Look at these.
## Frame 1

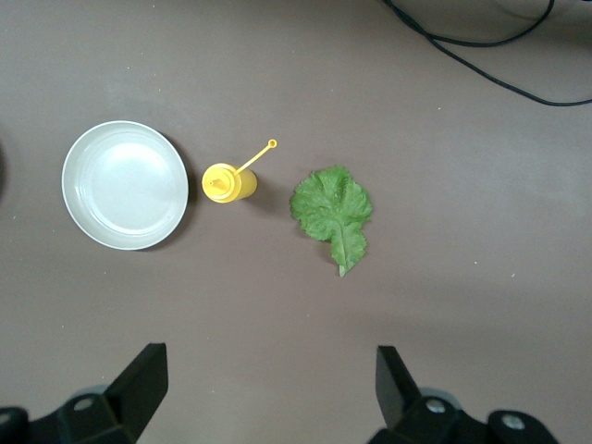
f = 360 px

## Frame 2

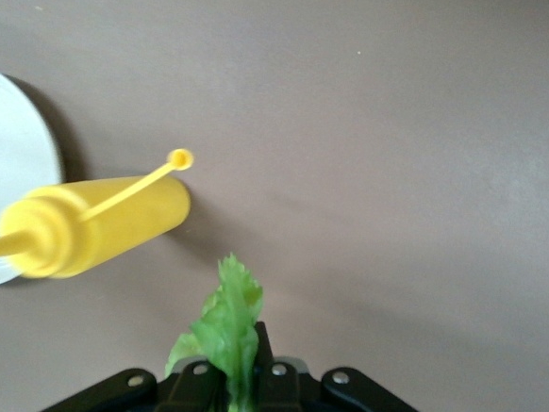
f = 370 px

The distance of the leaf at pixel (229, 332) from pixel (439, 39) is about 10.1 inches.
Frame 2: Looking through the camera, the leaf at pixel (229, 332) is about 5.0 inches away.
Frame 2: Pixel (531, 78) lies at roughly 10.4 inches from the camera.
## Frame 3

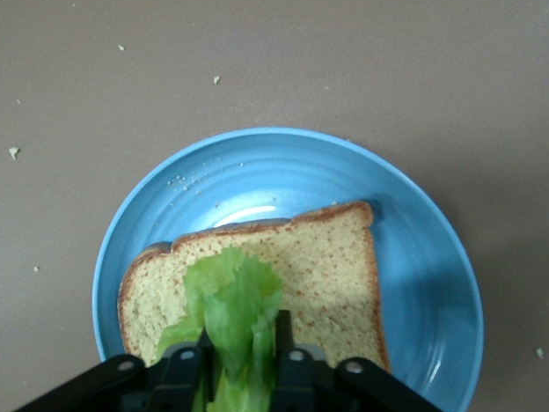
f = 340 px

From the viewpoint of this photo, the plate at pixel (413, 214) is 6.5 inches away.
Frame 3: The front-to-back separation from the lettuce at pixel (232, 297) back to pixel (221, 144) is 1.8 inches.
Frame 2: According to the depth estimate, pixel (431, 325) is 11.6 inches from the camera.
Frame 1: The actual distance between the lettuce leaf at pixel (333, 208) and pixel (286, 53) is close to 9.7 inches.
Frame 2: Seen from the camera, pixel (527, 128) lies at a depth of 10.6 inches.
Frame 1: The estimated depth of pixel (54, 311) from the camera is 23.7 inches.
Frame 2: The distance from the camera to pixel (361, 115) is 11.1 inches.
